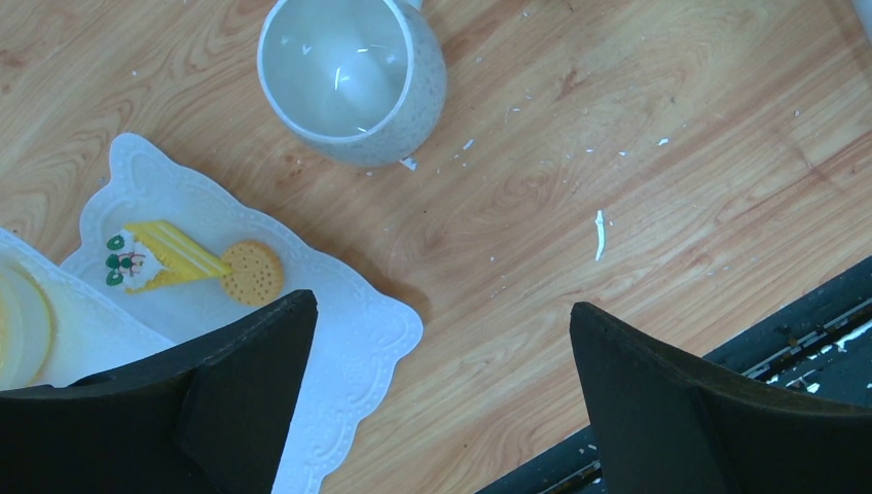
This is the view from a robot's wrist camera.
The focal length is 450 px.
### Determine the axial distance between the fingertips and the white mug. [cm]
19.0

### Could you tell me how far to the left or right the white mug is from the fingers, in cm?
6.2 to the left

